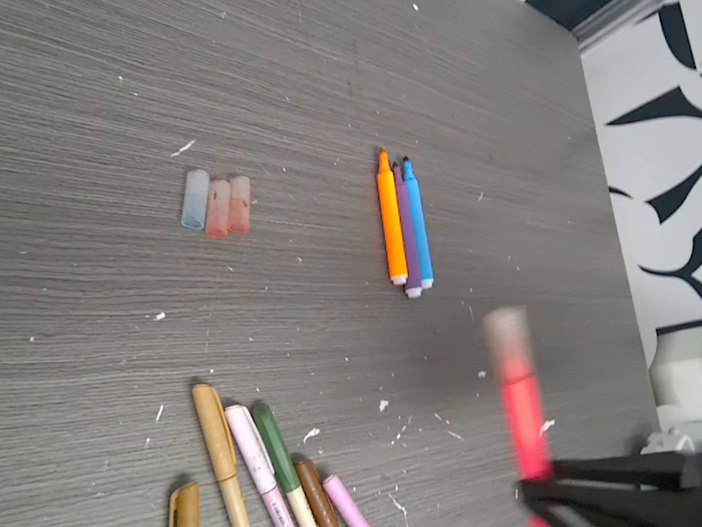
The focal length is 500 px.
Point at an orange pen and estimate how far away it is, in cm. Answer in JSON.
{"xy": [383, 174], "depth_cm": 45.8}
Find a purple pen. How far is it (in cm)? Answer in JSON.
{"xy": [240, 419], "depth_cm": 32.6}
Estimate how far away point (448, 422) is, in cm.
45.7
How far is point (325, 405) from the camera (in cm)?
38.2
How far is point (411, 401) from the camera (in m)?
0.436
